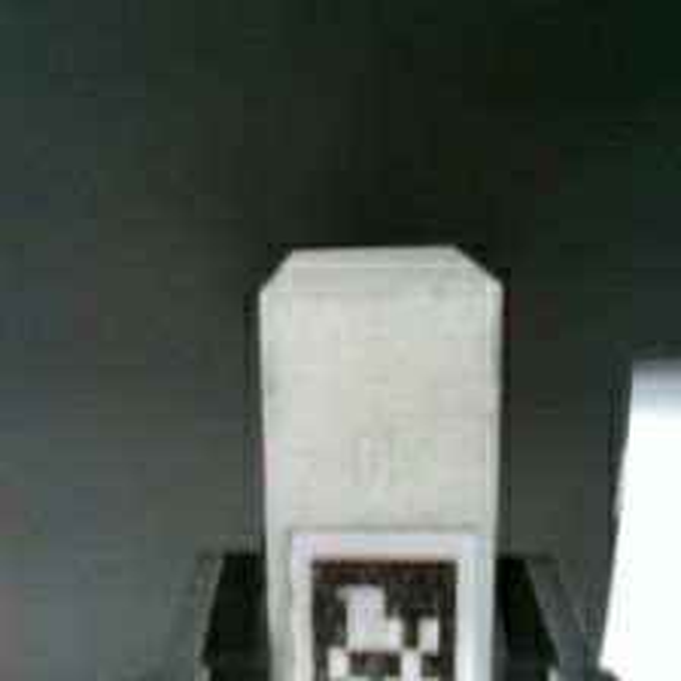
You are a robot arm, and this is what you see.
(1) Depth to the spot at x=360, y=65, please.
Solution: About 10.2 cm
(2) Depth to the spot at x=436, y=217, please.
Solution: About 10.7 cm
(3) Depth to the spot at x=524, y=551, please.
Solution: About 12.1 cm
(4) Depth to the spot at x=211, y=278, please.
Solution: About 10.9 cm
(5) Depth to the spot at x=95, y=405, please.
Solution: About 11.3 cm
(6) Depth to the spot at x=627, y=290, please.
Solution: About 11.1 cm
